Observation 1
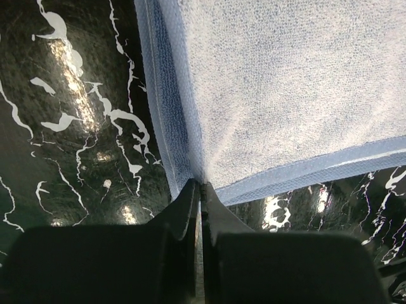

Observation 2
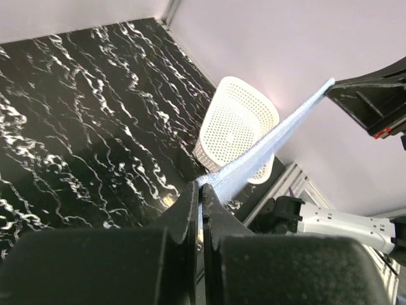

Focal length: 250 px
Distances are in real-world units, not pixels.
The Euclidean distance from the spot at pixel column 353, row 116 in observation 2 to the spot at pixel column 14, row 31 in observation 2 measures 29 in.
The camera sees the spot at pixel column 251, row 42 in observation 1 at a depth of 5 in.
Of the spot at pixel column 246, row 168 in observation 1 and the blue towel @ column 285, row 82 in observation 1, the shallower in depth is the blue towel @ column 285, row 82 in observation 1.
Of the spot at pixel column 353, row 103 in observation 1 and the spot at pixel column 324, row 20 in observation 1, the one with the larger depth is the spot at pixel column 353, row 103 in observation 1.
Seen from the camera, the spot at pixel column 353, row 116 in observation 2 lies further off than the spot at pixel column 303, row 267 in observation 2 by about 11 in.
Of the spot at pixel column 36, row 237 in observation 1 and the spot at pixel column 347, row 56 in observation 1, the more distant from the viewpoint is the spot at pixel column 347, row 56 in observation 1.
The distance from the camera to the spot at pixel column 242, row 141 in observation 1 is 6 in.
